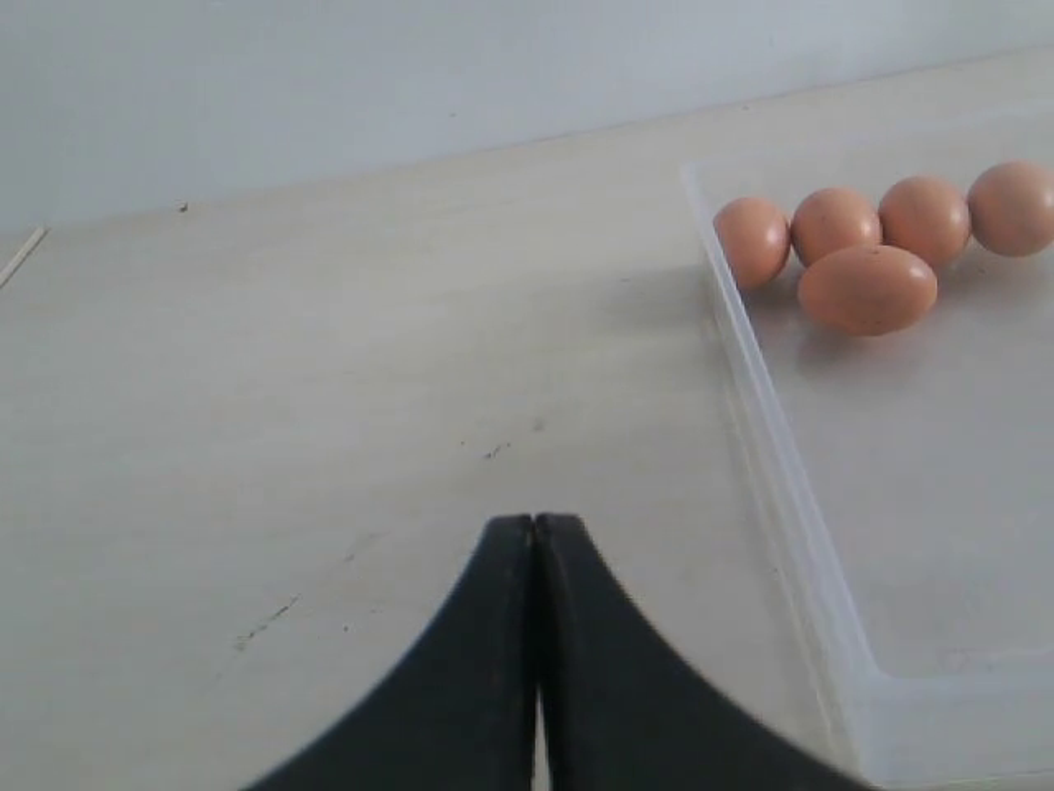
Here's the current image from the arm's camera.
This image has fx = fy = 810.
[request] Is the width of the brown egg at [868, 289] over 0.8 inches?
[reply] yes
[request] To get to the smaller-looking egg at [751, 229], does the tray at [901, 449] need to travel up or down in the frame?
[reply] up
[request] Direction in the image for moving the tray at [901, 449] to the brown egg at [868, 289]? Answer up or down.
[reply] up
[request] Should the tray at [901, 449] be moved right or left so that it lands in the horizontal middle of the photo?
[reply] left
